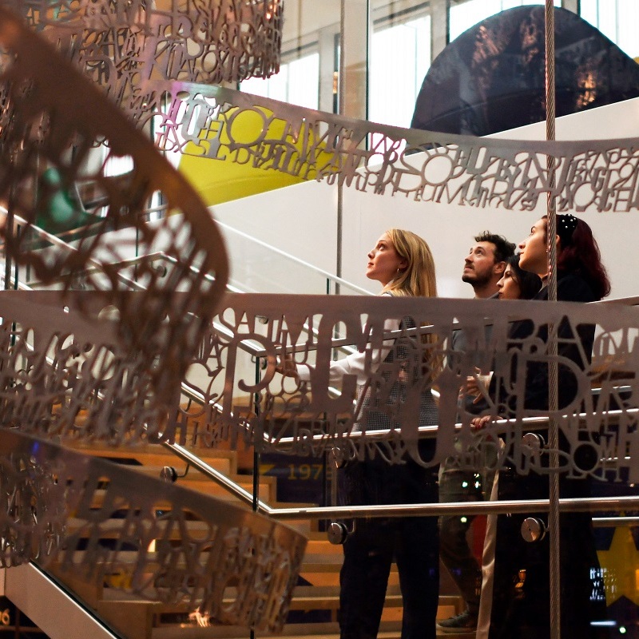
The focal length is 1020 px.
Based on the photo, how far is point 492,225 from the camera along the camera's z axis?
4.66 metres

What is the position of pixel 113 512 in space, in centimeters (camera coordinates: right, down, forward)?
(-30, 28, 151)

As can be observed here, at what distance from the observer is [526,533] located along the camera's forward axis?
7.07 feet

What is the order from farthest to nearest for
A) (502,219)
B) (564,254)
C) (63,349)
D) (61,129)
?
(502,219) → (564,254) → (63,349) → (61,129)

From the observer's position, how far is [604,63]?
4477 mm

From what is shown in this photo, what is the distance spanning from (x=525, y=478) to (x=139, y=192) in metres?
1.28

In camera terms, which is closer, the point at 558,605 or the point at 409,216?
the point at 558,605

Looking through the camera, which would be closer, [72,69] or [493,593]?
[72,69]

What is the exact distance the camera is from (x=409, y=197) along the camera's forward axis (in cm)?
515

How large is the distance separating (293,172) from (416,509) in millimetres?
901

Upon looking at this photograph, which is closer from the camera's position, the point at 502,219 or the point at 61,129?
the point at 61,129

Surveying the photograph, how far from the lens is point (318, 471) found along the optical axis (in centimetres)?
268

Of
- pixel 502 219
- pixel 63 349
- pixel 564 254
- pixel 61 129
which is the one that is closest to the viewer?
pixel 61 129

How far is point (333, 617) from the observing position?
7.76 ft

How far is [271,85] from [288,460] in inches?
151

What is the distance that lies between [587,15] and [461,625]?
10.5 ft

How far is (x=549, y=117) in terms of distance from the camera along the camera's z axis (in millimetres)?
2381

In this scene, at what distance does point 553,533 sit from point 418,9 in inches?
153

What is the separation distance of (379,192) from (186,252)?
125 cm

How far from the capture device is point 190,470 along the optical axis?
313cm

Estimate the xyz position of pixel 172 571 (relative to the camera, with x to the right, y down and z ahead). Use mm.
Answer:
(-223, 382, 1548)

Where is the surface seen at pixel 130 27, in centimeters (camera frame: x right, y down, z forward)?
(-39, -60, 211)

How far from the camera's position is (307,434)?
176cm
